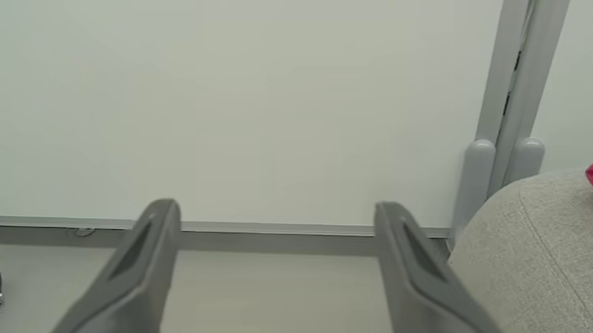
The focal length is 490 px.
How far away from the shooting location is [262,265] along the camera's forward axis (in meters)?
0.809

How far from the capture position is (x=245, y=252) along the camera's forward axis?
33.06 inches

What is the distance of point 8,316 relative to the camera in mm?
709

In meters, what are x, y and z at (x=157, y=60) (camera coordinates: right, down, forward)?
(-0.190, -0.145, 0.657)

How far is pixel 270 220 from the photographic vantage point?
78.4 cm

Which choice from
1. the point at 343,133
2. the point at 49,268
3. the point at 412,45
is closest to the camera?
the point at 412,45

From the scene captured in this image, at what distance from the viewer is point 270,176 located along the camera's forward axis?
0.743 m

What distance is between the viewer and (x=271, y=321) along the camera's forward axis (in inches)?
27.91

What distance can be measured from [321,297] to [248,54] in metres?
0.381

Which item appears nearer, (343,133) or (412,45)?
(412,45)

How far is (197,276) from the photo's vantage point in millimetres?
787

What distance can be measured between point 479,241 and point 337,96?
30.7 cm

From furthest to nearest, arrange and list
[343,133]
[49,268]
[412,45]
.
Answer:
[49,268], [343,133], [412,45]

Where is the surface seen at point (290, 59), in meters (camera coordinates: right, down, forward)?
(-0.008, -0.142, 0.655)

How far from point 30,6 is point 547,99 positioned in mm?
702

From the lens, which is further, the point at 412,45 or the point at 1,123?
the point at 1,123

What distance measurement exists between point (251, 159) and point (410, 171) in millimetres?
235

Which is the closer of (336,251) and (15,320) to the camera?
(15,320)

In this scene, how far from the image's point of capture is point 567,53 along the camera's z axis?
64.7 cm

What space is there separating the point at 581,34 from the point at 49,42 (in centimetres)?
69.5

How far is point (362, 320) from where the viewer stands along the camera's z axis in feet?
2.343

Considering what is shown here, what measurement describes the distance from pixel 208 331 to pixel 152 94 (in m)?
0.350

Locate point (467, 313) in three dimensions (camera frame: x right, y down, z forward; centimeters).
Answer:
(2.7, 2.4, 8.0)
